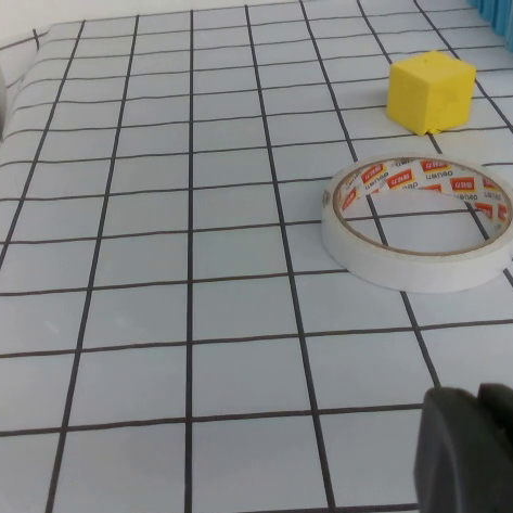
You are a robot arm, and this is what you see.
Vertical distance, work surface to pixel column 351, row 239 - 1.8 centimeters.
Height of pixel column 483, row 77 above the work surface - 0.0 centimeters.
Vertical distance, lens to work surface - 21.8 centimeters.
